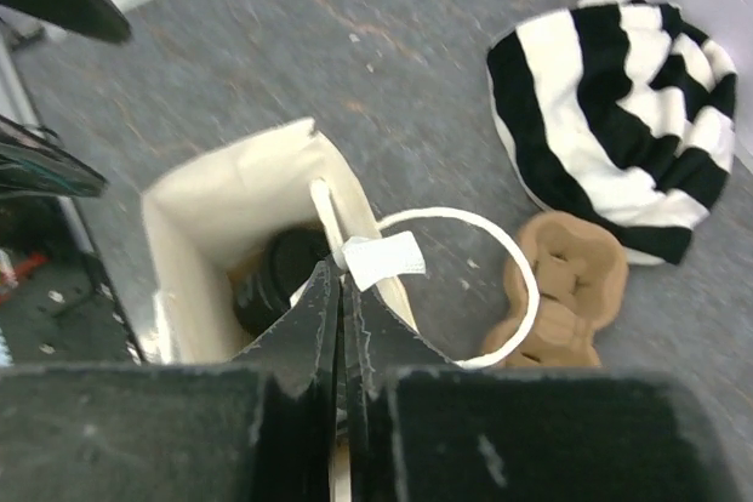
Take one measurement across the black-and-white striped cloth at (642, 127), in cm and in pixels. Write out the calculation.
Physical size ≈ 29.4 cm
Edges: (500, 39), (726, 179)
Apparent size = √((726 − 500)² + (179 − 39)²) = 266 px
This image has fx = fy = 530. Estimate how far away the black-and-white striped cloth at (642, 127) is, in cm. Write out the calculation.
Depth = focal length × physical size / apparent size = 530 × 29.4 / 266 = 58.6 cm
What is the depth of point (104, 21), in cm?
23.5
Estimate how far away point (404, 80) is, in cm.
64.2
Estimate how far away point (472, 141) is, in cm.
61.9
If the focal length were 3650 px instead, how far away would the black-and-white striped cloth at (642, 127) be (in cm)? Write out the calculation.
Depth = focal length × physical size / apparent size = 3650 × 29.4 / 266 = 403.4 cm
